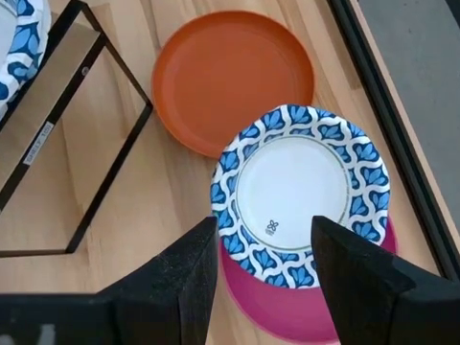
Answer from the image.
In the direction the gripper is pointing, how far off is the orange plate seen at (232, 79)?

0.32 m

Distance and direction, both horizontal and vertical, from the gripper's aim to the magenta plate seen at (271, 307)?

0.02 m right, then 0.20 m down

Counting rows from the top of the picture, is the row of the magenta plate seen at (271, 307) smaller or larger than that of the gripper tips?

larger

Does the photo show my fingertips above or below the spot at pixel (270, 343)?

above

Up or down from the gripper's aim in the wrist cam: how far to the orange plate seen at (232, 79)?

0.03 m up

